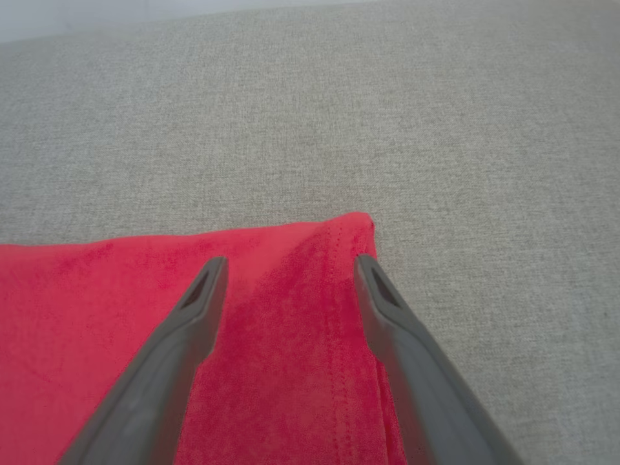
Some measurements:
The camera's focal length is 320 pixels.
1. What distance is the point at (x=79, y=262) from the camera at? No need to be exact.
~5 inches
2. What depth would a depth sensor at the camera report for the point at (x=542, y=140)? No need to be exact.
~7 inches
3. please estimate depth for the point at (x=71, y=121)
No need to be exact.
~7 inches
